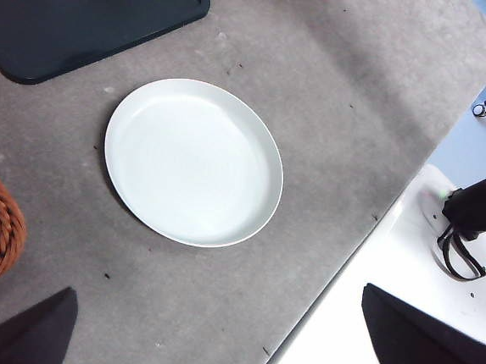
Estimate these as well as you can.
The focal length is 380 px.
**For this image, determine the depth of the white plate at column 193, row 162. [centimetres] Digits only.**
39.9

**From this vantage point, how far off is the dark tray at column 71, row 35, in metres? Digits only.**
0.396

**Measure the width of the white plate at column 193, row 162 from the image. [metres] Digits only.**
0.188

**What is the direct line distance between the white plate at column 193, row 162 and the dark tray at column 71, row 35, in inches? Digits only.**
7.1

